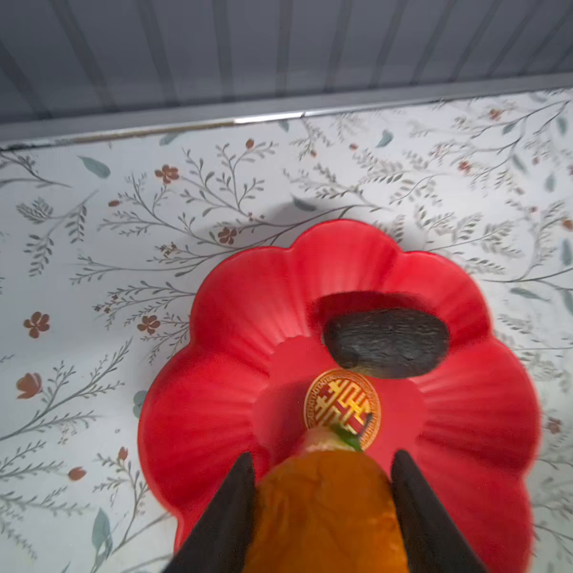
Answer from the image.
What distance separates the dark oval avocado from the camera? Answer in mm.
220mm
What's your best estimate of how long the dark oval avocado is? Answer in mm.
88mm
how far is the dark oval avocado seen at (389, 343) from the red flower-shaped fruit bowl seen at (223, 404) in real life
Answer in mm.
119mm
